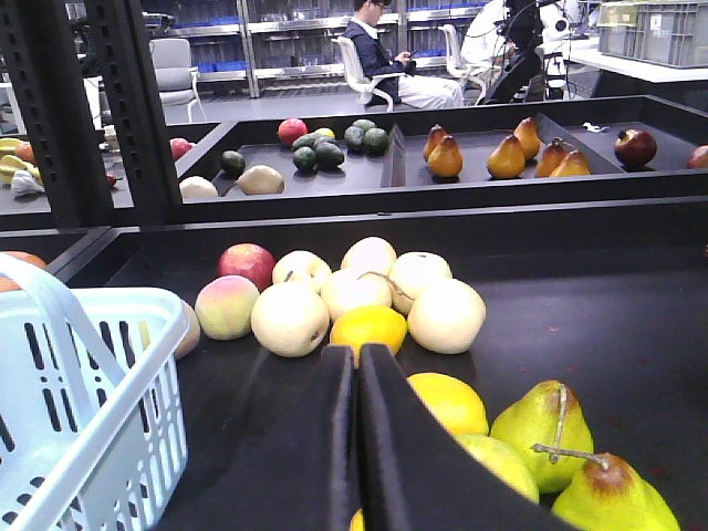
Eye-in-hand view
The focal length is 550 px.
Relative to the camera, pixel (480, 110) is deeper than pixel (19, 50) by 30 in.
The picture puts pixel (675, 196) at a depth of 35 in.
The picture puts pixel (391, 475) at a depth of 3 in.
The depth of pixel (602, 342) is 24 in.
Pixel (311, 181) appears at a camera distance of 48 in.
From the lens, pixel (417, 229) is about 32 in away.
The straight-line distance between pixel (19, 50) and pixel (480, 110) is 44 in.
